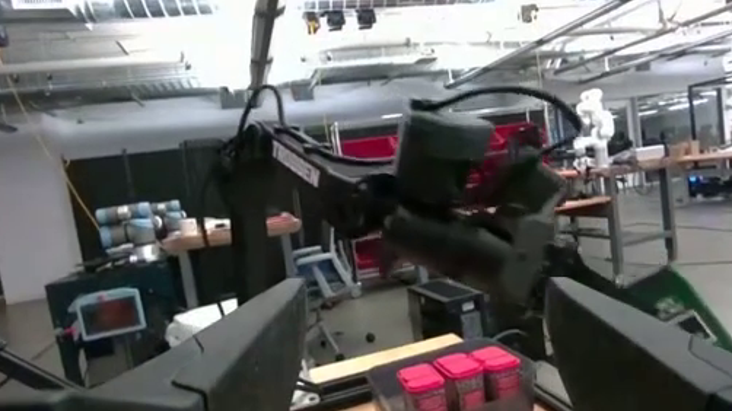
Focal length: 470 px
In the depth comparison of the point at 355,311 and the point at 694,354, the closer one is the point at 694,354.
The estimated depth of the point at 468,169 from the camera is 0.37 m.
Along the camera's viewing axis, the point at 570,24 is 4.98 m out.
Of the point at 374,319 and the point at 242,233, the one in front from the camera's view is the point at 242,233.
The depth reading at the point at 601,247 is 3.86 m.
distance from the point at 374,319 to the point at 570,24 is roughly 3.81 m
